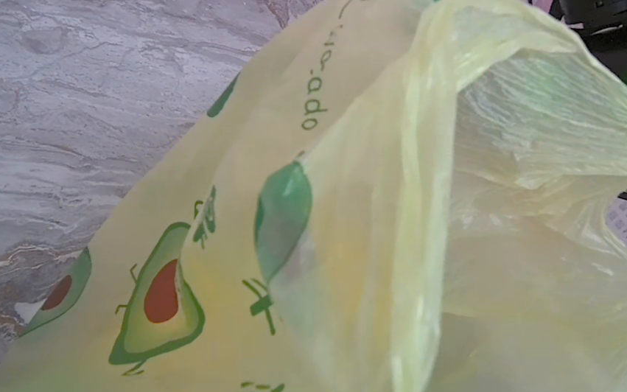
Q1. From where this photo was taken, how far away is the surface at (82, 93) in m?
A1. 0.403

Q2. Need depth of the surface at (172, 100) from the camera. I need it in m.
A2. 0.428

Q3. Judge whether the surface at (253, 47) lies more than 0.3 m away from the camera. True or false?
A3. True

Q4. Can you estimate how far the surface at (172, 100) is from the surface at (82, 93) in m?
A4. 0.064

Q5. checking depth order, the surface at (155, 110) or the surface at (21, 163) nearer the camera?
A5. surface at (21, 163)

